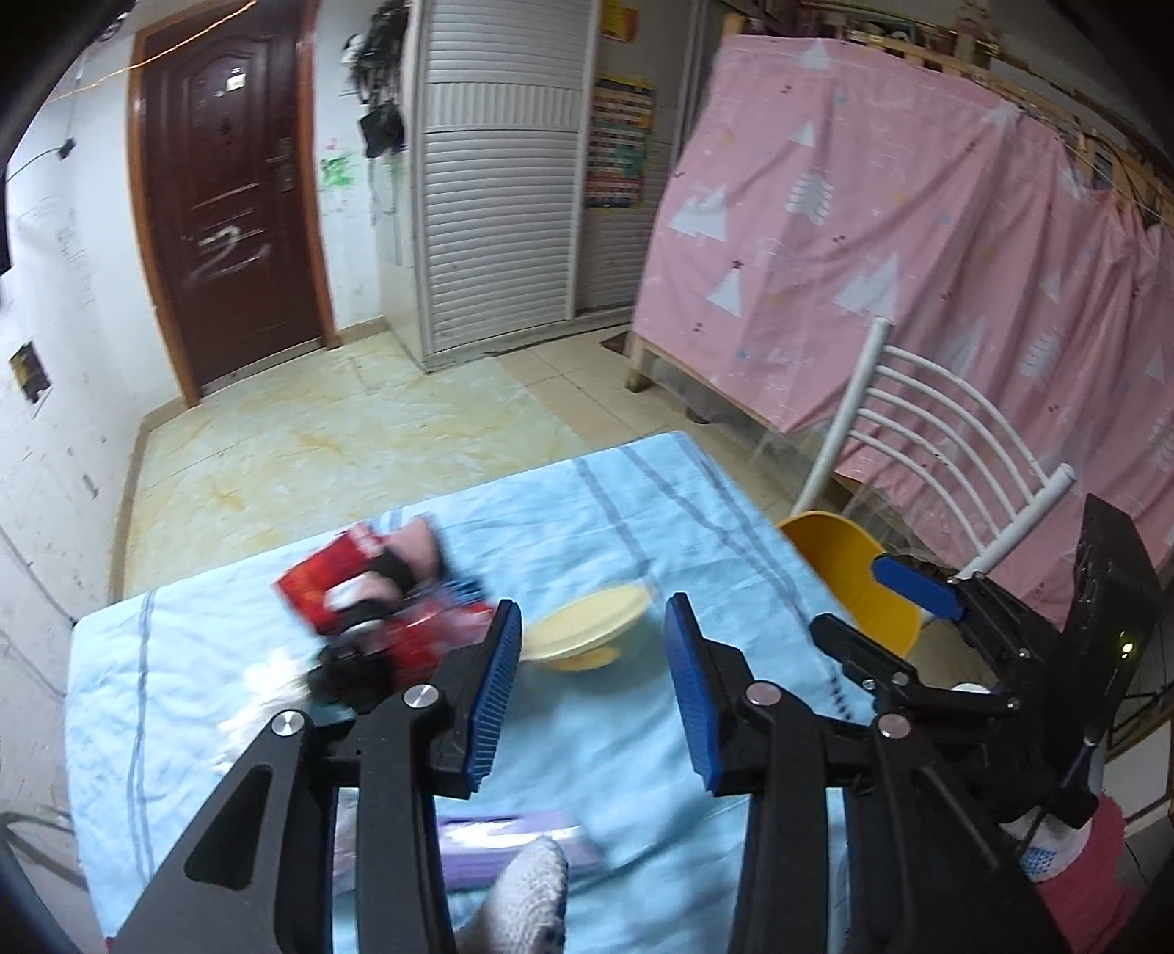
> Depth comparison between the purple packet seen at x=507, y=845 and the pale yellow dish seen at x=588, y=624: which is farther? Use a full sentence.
Depth comparison of the purple packet seen at x=507, y=845 and the pale yellow dish seen at x=588, y=624: the farther is the pale yellow dish.
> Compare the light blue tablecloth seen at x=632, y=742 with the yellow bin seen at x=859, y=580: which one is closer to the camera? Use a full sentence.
Between the light blue tablecloth seen at x=632, y=742 and the yellow bin seen at x=859, y=580, the one that comes first in depth is the light blue tablecloth.
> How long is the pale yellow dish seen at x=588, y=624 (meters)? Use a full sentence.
Judging from the image, the pale yellow dish seen at x=588, y=624 is about 0.068 m long.
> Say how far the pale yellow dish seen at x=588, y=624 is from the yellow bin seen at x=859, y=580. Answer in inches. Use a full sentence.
In the real scene, the pale yellow dish seen at x=588, y=624 and the yellow bin seen at x=859, y=580 are separated by 17.9 in, point to point.
